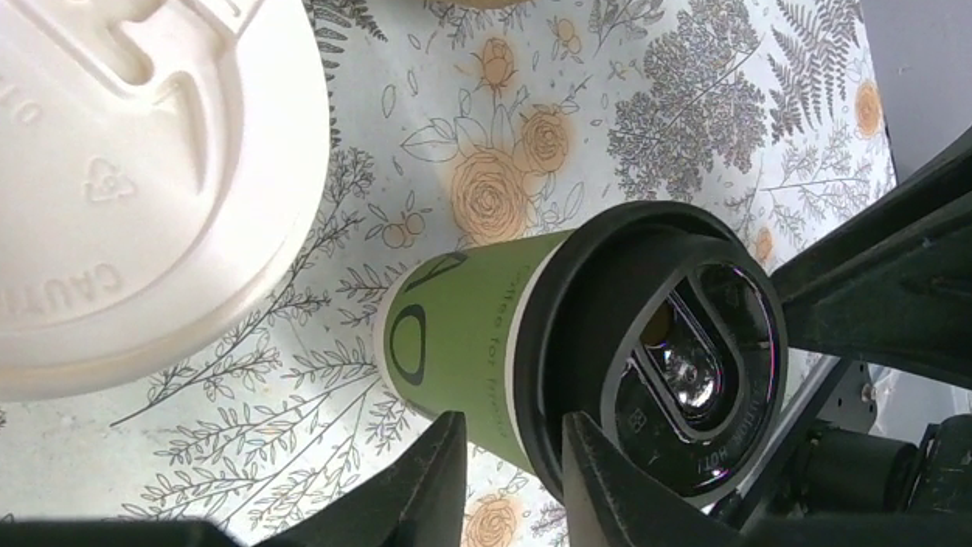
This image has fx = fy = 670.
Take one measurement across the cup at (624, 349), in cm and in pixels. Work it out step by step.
Physical size ~ 13.5 cm
Endpoints: (378, 339), (785, 357)
Size in pixels = sqrt((785 - 378)**2 + (357 - 339)**2) = 407 px
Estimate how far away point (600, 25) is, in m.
0.314
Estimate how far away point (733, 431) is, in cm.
18.2
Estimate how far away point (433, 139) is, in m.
0.261
